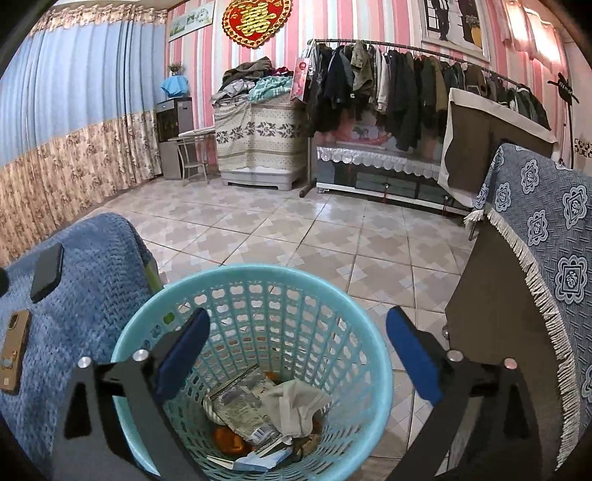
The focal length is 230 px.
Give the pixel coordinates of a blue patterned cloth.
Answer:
(548, 229)

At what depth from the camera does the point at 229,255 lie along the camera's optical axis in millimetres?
1144

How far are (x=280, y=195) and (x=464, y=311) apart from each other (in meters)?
1.60

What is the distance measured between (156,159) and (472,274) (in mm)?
3275

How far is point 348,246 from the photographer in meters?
1.22

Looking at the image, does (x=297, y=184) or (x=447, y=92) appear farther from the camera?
(x=297, y=184)

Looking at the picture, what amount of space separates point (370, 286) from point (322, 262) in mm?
266

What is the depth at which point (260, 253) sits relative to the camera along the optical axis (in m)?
1.17

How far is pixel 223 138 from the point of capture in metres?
1.85

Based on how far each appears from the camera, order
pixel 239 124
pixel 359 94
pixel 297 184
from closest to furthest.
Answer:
pixel 359 94
pixel 239 124
pixel 297 184

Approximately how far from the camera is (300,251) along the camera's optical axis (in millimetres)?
1177

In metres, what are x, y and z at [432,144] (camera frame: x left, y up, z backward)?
(-1.220, 0.883, -1.658)

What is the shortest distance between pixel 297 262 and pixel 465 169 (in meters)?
1.28

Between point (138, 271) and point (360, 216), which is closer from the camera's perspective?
point (138, 271)

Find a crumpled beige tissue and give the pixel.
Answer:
[296,403]

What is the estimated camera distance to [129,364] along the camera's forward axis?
54mm

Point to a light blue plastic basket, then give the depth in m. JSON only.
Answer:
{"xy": [259, 281], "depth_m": 0.266}

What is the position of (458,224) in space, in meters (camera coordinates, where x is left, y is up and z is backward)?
(-1.307, 0.152, -1.507)

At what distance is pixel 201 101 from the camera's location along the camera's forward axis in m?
2.20

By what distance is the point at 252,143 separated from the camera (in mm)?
1789

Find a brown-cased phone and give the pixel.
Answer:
[13, 352]
